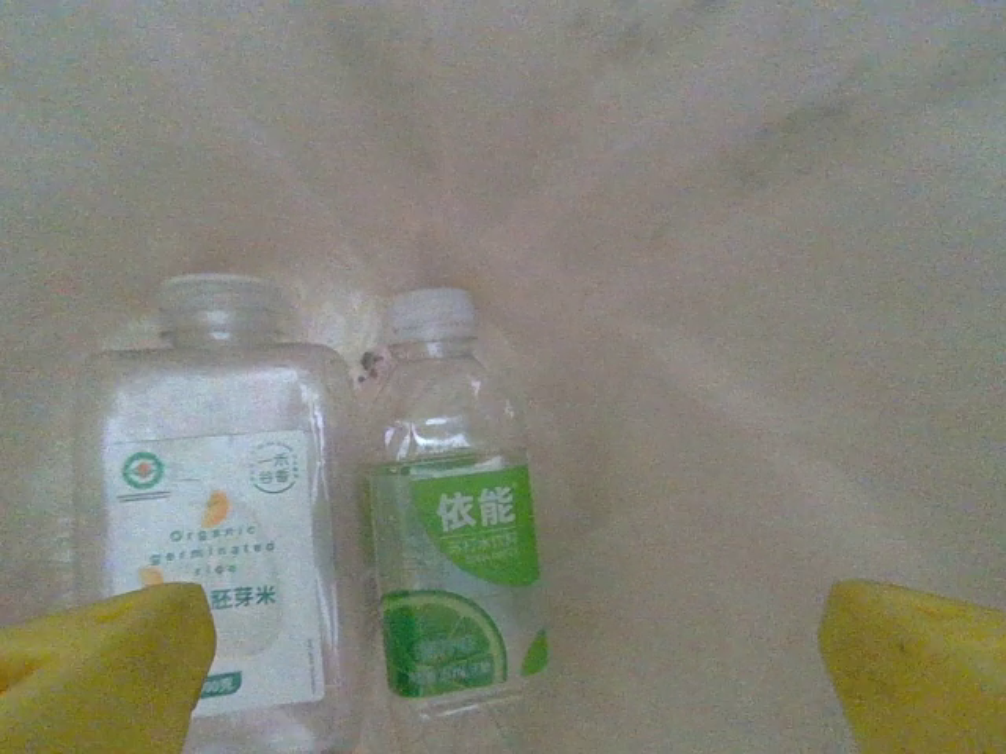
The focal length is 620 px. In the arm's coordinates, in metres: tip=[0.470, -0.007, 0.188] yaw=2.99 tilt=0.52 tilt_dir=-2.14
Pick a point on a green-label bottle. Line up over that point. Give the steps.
Green-label bottle: at (456, 550)
Going straight down, the gripper lands at: (435, 490)
Error right in the image ≈ 0.007 m
Error up in the image ≈ -0.020 m
Image right, in the arm's axes = (cos(yaw), sin(yaw)) = (cos(2.99), sin(2.99)) = (-0.989, 0.151)
Image up, in the arm's axes = (-sin(yaw), cos(yaw)) = (-0.151, -0.989)
Move = error right · image right + error up · image up = 0.007 · (-0.989, 0.151) + (-0.020) · (-0.151, -0.989) = (-0.004, 0.021) m
Target = tip + move = (0.470, -0.007) + (-0.004, 0.021) = (0.466, 0.014) m
Length of the move = √((-0.004)² + 0.021²) = 0.021 m
Already lined up (within 0.02 m)? 0.021 ≥ 0.02, so no
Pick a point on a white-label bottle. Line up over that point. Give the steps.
White-label bottle: at (212, 534)
Going straight down, the gripper lands at: (435, 490)
Error right in the image ≈ -0.070 m
Error up in the image ≈ -0.012 m
Image right, in the arm's axes = (cos(yaw), sin(yaw)) = (cos(2.99), sin(2.99)) = (-0.989, 0.151)
Image up, in the arm's axes = (-sin(yaw), cos(yaw)) = (-0.151, -0.989)
Move = error right · image right + error up · image up = -0.070 · (-0.989, 0.151) + (-0.012) · (-0.151, -0.989) = (0.071, 0.001) m
Target = tip + move = (0.470, -0.007) + (0.071, 0.001) = (0.541, -0.006) m
Length of the move = √(0.071² + 0.001²) = 0.071 m
Already lined up (within 0.02 m)? 0.071 ≥ 0.02, so no
